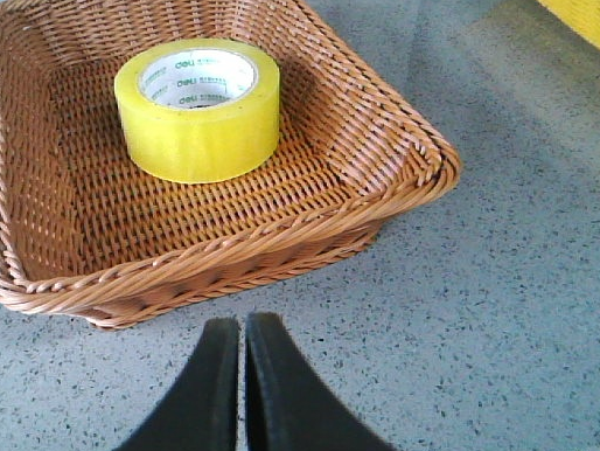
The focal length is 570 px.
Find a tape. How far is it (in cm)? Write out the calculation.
Location: (188, 139)
Opposite edges: (119, 110), (278, 110)
Size in the image = 278 - 119 = 159 px
Real size: about 10.3 cm
Distance from the camera = focal length * real size / size in the image = 570 * 10.3 / 159 = 36.9 cm
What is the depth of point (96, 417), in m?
0.275
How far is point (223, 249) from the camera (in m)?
0.257
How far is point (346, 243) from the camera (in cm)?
32.3
